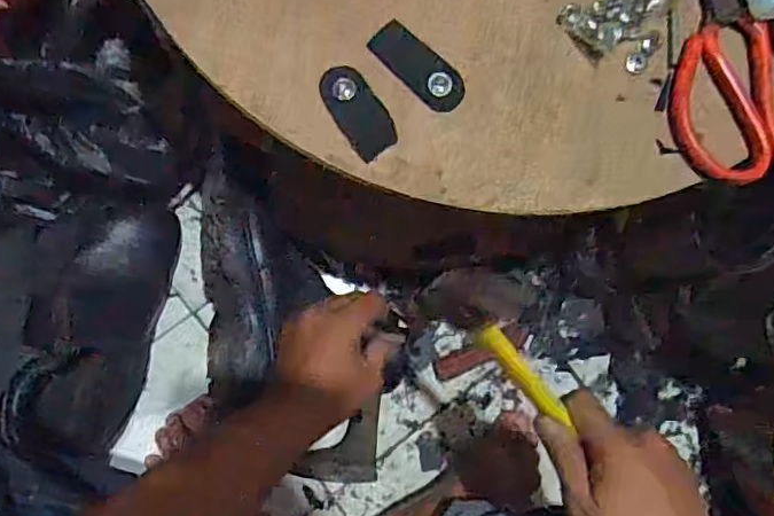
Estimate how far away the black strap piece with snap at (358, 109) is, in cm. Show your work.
Edges: (328, 69), (384, 151)
True size ≈ 5.8 cm
Apparent size = √((384 − 328)² + (151 − 69)²) = 99 px
Focal length ≈ 640 px
Distance = focal length × true size ÷ apparent size = 640 × 5.8 ÷ 99 = 37.5 cm
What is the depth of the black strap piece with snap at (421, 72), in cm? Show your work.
Edges: (379, 30), (459, 105)
True size ≈ 6.5 cm
Apparent size = √((459 − 379)² + (105 − 30)²) = 110 px
Distance = focal length × true size ÷ apparent size = 640 × 6.5 ÷ 110 = 37.8 cm
